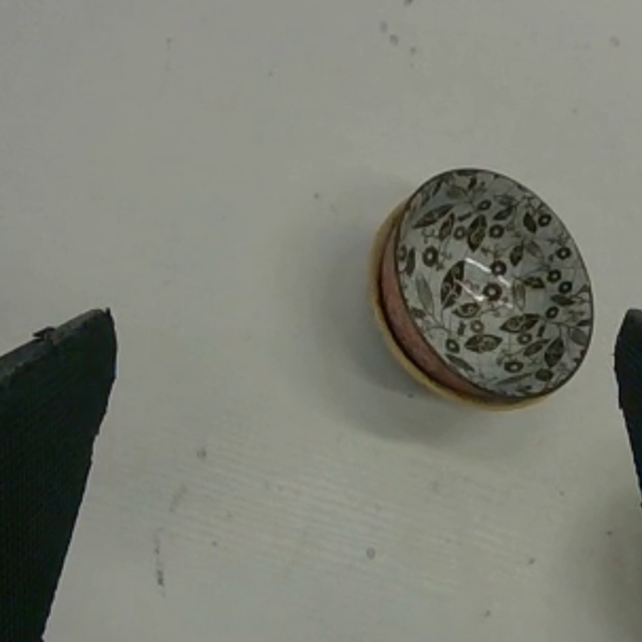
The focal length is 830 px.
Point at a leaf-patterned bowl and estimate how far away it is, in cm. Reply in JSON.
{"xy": [484, 306], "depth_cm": 44.5}
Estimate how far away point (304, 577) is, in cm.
37.5
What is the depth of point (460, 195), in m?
0.42
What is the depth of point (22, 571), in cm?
11.6
